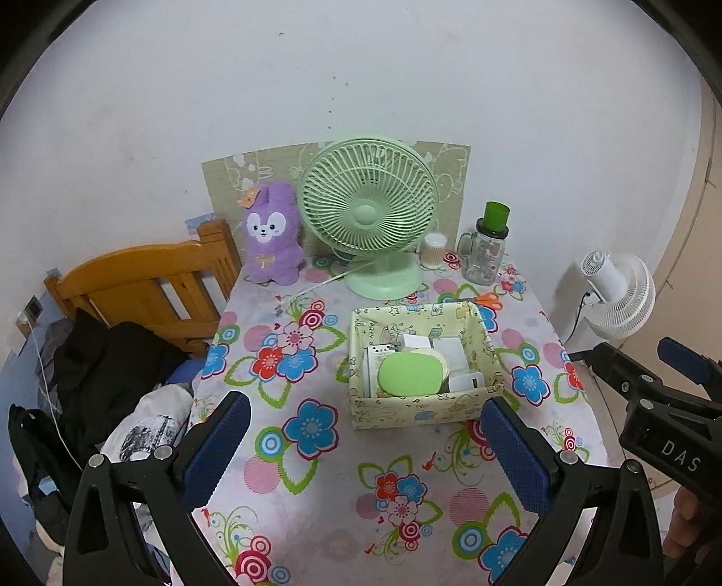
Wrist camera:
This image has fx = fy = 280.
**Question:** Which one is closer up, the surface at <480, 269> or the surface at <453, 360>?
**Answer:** The surface at <453, 360>.

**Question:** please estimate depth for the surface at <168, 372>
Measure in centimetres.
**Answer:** 74.7 cm.

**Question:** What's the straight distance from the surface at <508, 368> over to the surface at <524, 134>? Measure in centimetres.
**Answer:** 53.6 cm.

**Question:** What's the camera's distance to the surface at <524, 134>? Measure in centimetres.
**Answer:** 46.7 cm.

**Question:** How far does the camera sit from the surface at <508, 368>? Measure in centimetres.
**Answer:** 44.7 cm.

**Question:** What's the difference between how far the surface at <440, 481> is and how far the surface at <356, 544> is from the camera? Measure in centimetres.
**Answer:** 5.7 cm.

